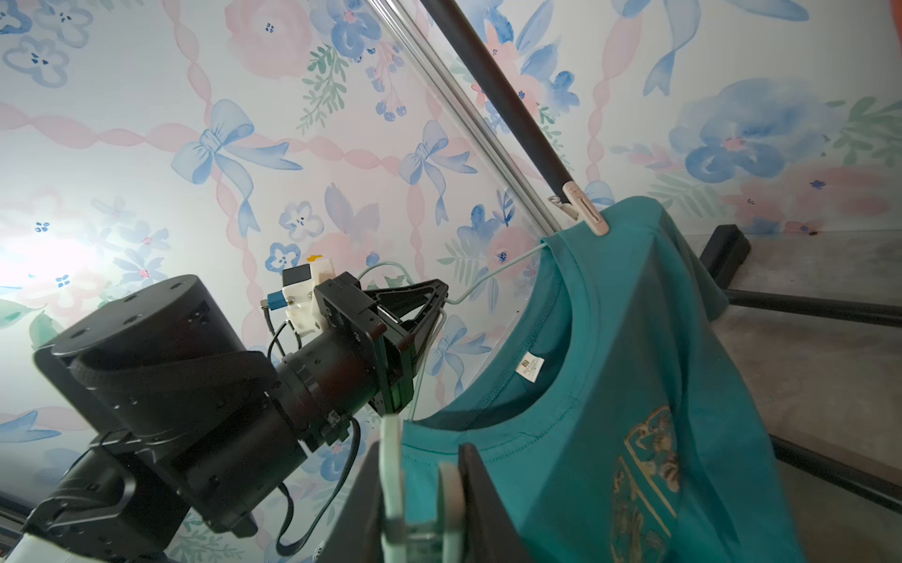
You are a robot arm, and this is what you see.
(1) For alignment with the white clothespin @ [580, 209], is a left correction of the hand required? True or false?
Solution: False.
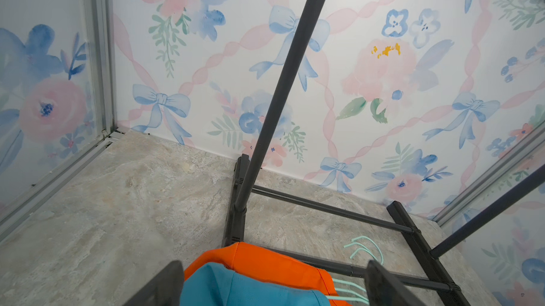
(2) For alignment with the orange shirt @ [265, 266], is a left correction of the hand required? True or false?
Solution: True.
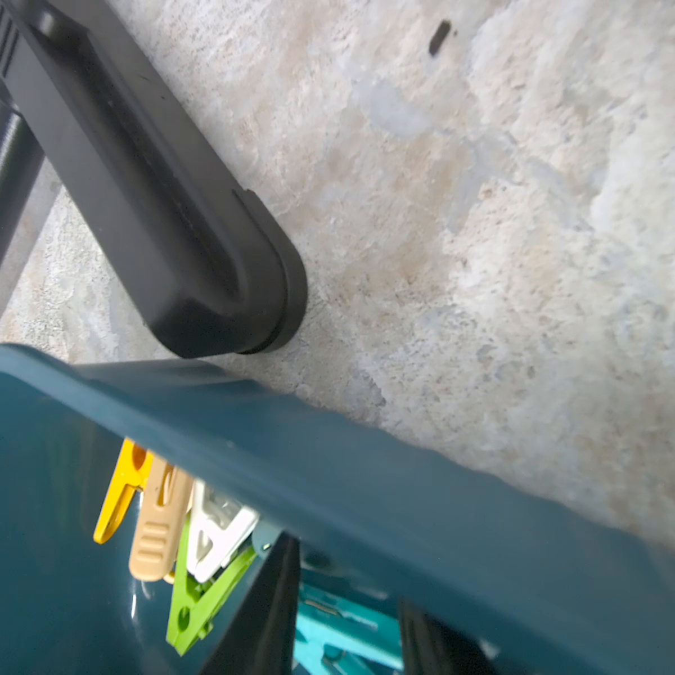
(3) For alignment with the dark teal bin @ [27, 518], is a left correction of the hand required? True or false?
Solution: True.
